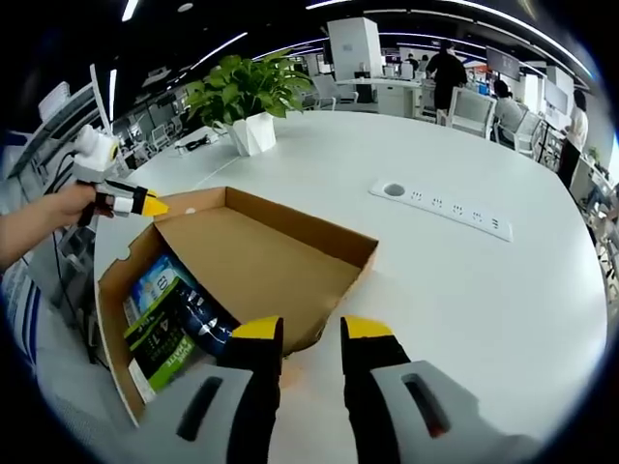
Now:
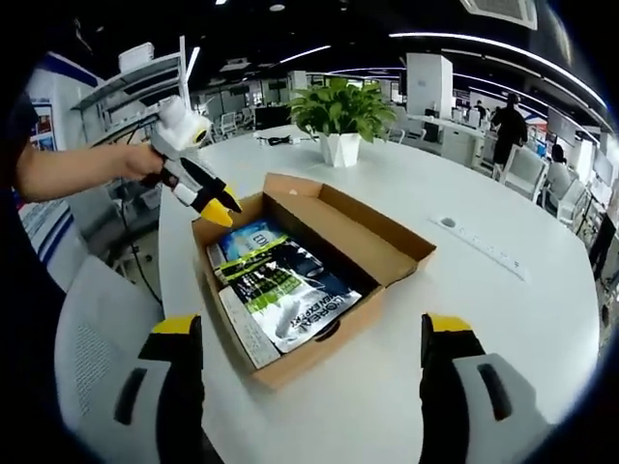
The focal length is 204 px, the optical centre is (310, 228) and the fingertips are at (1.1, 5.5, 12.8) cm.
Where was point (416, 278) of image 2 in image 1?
[364, 285]
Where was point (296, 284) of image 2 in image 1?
[188, 348]
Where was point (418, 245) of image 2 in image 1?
[352, 242]
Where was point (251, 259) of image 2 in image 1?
[148, 319]
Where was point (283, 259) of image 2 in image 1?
[175, 313]
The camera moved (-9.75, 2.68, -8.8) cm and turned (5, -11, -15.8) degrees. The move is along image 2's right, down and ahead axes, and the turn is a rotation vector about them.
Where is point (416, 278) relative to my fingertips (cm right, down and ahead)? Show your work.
Match in image 1: (364, 285)
Lens distortion: too large to triangulate
Depth by eye ≈ 30.1 cm
Right of the camera ≈ 17.7 cm
Down from the camera ≈ 8.4 cm
Offset = (right, down, depth) − fingertips = (17.7, 8.4, 30.1) − (1.1, 5.5, 12.8) = (16.6, 2.9, 17.3) cm
Would closing now pinch that exact spot? no
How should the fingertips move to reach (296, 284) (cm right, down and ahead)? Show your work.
Match in image 1: (188, 348)
Lens distortion: too large to triangulate
Depth by eye ≈ 24.3 cm
Right of the camera ≈ -1.8 cm
Down from the camera ≈ 6.9 cm
Offset = (right, down, depth) − fingertips = (-1.8, 6.9, 24.3) − (1.1, 5.5, 12.8) = (-2.9, 1.4, 11.5) cm
Would closing now pinch that exact spot? no
